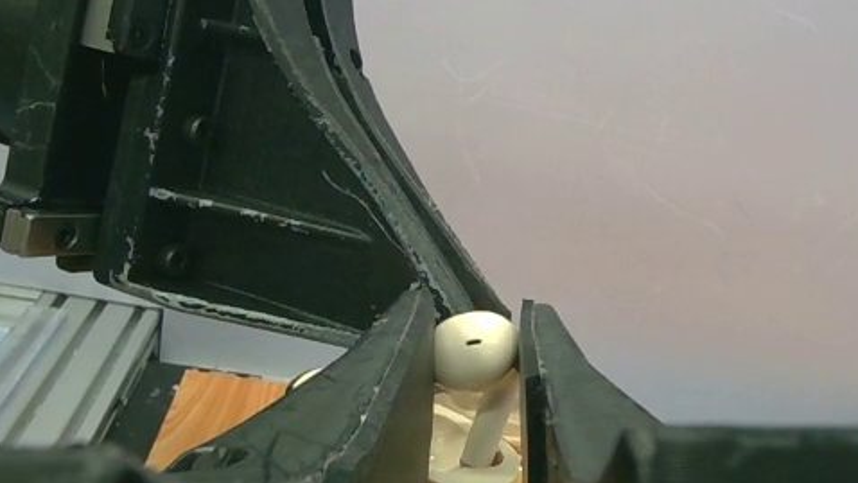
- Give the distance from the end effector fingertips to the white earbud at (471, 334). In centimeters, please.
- The white earbud at (471, 334) sits 0.8 centimeters from the gripper's fingertips.
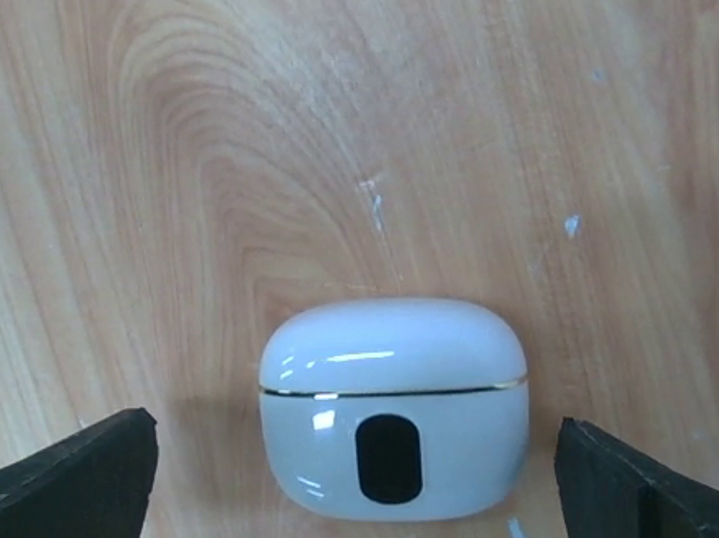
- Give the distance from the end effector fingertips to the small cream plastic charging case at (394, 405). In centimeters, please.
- The small cream plastic charging case at (394, 405) sits 2.3 centimeters from the gripper's fingertips.
